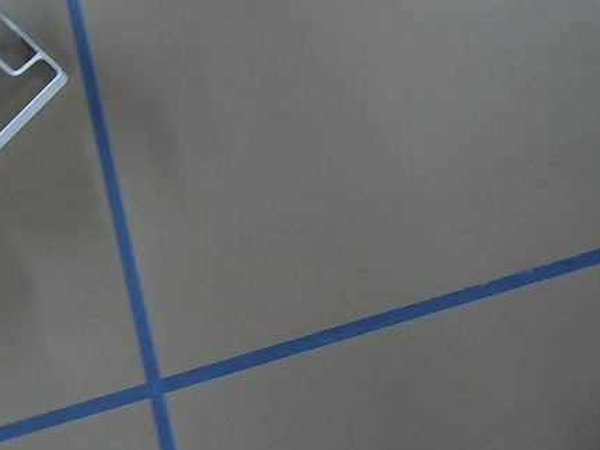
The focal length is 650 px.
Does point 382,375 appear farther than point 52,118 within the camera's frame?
No

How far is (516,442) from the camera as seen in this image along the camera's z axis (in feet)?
1.434

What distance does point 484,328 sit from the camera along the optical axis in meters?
0.449

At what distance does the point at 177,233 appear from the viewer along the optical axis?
0.465m

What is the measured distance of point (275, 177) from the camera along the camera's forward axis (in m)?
0.470

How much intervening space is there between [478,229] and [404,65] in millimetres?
132

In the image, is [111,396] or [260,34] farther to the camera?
[260,34]

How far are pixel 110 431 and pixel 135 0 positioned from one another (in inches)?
12.52

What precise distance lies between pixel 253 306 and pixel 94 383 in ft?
0.395

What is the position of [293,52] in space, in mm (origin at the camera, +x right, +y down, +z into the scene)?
(-5, -130, 486)

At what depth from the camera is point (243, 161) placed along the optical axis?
0.473m

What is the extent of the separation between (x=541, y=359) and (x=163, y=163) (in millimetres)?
296

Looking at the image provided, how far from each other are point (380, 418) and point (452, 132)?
0.675 feet

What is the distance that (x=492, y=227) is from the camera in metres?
0.461

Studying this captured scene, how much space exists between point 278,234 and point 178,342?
10.1 cm

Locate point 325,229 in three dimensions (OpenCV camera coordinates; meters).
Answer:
(0.018, 0.003, 0.463)

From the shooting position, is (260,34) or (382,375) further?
(260,34)

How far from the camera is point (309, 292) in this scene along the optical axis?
456mm

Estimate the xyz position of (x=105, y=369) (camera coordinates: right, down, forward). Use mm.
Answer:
(-134, 99, 450)

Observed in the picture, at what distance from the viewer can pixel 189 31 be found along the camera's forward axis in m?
0.491

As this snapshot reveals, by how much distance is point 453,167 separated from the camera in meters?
0.469
